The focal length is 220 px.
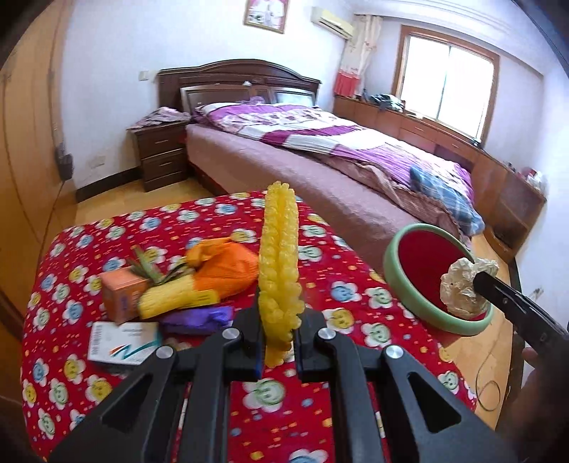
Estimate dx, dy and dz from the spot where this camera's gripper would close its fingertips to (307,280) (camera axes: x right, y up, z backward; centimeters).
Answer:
(3.3, -2.5, -15.5)

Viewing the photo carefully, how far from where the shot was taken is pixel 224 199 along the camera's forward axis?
1.418 feet

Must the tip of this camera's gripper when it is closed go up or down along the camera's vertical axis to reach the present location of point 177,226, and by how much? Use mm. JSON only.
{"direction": "up", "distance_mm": 50}

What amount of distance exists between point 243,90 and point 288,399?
2.338 metres

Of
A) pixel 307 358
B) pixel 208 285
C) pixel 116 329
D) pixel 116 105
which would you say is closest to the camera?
pixel 307 358

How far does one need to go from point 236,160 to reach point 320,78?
2.428 meters

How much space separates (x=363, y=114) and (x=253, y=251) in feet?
10.622

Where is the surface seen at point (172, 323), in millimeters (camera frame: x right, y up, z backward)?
(-113, -90, -191)

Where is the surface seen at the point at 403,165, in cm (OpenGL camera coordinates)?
(65.5, 37.7, -101.3)

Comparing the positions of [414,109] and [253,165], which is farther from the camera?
[414,109]

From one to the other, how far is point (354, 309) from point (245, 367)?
223mm

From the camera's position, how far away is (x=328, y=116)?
2.151 metres

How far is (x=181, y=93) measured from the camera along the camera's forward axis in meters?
1.439

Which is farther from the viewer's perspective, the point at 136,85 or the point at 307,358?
the point at 136,85

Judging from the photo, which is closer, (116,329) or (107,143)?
(116,329)

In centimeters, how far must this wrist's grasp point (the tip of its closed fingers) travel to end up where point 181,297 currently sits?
12.5

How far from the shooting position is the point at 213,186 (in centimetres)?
144.2

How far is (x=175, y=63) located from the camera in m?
1.294

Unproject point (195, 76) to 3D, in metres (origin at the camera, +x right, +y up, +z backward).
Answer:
(-0.783, 1.431, -1.477)

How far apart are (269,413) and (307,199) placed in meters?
0.754

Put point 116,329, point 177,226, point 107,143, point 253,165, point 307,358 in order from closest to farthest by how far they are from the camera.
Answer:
point 307,358 < point 116,329 < point 177,226 < point 253,165 < point 107,143

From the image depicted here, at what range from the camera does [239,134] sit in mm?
1278

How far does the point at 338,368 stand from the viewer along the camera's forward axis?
56 mm

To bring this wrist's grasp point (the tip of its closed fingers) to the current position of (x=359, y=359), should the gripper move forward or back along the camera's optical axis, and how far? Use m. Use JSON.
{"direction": "back", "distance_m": 0.071}

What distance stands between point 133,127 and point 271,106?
49.98 inches

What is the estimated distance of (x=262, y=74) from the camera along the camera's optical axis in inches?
75.25

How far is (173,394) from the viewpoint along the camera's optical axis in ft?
0.153
